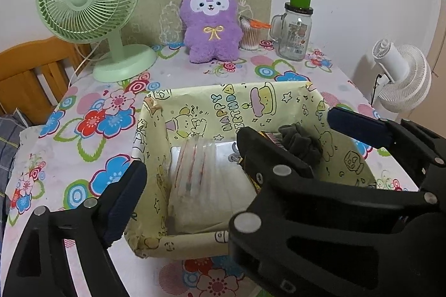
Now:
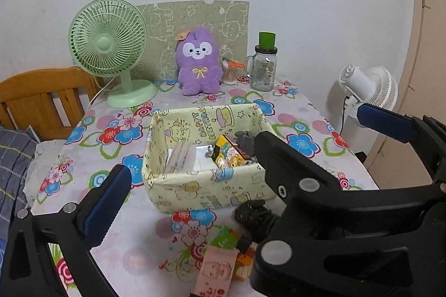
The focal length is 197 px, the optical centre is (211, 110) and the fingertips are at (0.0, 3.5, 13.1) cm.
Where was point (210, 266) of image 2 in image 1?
out of view
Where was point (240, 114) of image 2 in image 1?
[285, 96]
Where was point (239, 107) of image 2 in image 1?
[285, 87]
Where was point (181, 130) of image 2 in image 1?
[192, 122]
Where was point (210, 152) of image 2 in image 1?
[237, 155]
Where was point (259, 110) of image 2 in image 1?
[317, 93]
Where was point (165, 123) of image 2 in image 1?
[167, 111]
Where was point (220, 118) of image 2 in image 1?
[256, 102]
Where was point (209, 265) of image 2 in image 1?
out of view
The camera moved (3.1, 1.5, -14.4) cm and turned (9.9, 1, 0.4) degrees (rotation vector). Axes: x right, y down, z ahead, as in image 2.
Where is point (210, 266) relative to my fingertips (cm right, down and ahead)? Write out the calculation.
In image 1: out of view, so can't triangulate
Depth by eye ≈ 18.2 cm
Right of the camera ≈ -0.1 cm
Down from the camera ≈ 18.7 cm
Offset = (right, down, depth) - fingertips = (-0.1, 18.7, 18.2) - (0.0, 3.5, 13.1) = (-0.1, 15.2, 5.1) cm
If I closed now, would that point be between the fingertips? no
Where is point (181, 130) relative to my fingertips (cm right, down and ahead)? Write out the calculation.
In image 1: (192, 122)
Lens distortion: small
Without the rotation = (192, 122) rotated by (-9.9, -1, -0.4) degrees = (188, 157)
Shift in y = 157 - 130 = 27 px
Pixels from centre = 157 - 110 = 47 px
Depth = (focal length · move down - pixels from centre · move ahead) / shift = (197 · 1.5 - 47 · (-14.4)) / 27 = (295.5 - (-676.8)) / 27 = 972.3 / 27 = 36.0 cm
Right of the camera = (x - centre x) · depth / focal length = (181 - 211) · 36.0 / 197 = -5.5 cm
Down from the camera = (y - centre y) · depth / focal length = (130 - 110) · 36.0 / 197 = 3.7 cm
Offset = (right, down, depth) - fingertips = (-5.5, 3.7, 36.0) - (0.0, 3.5, 13.1) = (-5.5, 0.2, 22.9) cm
If I closed now, would that point be between the fingertips? no
